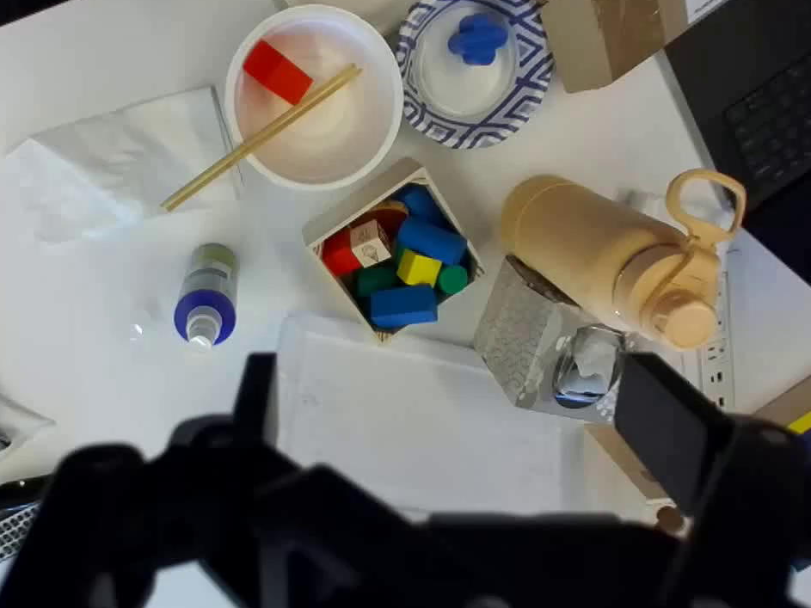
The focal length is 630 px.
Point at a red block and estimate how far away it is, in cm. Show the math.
Location: (278, 72)
Opposite edges: (249, 53), (305, 94)
Size in the image = sqrt((305 - 249)**2 + (94 - 53)**2) = 69 px
True size ~ 6.0 cm
Depth = focal length * true size / size in the image = 630 * 6.0 / 69 = 54.8 cm
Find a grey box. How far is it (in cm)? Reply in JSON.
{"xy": [520, 337], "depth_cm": 61.8}
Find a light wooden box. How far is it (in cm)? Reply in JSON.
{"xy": [360, 198], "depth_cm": 61.5}
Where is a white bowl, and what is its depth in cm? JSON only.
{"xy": [381, 152], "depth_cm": 56.5}
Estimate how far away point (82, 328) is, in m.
0.654
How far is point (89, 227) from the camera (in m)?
0.610
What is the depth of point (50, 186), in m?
0.587
